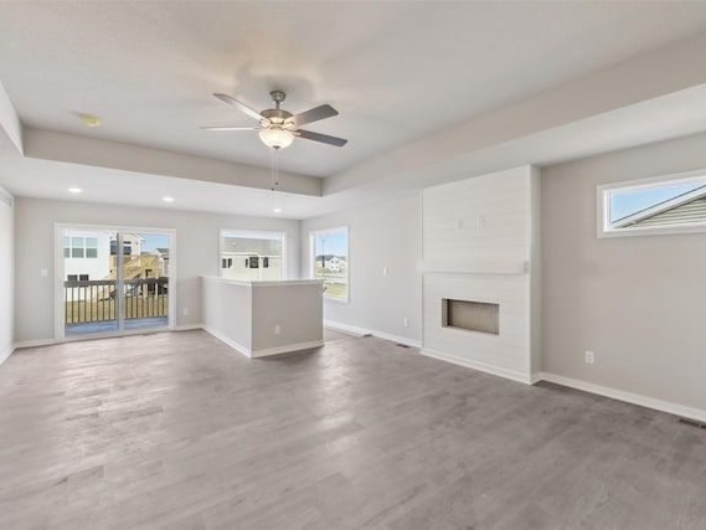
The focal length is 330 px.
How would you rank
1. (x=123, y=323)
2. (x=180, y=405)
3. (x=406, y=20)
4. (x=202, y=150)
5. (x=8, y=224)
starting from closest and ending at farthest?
1. (x=406, y=20)
2. (x=180, y=405)
3. (x=202, y=150)
4. (x=8, y=224)
5. (x=123, y=323)

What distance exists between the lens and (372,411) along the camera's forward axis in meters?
3.09

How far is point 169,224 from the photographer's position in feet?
22.1

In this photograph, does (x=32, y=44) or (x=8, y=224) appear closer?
(x=32, y=44)

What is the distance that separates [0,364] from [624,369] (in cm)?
754

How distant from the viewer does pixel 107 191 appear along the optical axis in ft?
16.6

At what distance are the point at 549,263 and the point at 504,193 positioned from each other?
0.99 m

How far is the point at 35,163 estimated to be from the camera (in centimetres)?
363

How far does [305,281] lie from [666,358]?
431 centimetres

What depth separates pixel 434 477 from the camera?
84.8 inches

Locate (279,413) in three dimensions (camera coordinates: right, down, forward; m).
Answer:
(-0.67, 1.35, 3.02)

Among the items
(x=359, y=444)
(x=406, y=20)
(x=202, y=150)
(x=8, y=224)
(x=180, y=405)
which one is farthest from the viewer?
(x=8, y=224)

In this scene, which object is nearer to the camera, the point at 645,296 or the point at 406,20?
the point at 406,20

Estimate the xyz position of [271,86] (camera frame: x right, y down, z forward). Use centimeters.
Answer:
(-67, -144, 268)

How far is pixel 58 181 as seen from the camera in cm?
444

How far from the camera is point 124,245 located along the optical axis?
251 inches

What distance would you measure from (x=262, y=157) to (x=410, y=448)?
3.81m

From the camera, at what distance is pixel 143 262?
6593 mm

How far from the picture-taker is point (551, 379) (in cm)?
396

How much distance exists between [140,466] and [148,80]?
9.23ft

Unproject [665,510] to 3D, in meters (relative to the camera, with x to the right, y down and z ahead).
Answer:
(1.74, 1.37, 1.91)

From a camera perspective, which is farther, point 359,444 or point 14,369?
point 14,369

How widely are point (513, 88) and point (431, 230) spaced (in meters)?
2.43
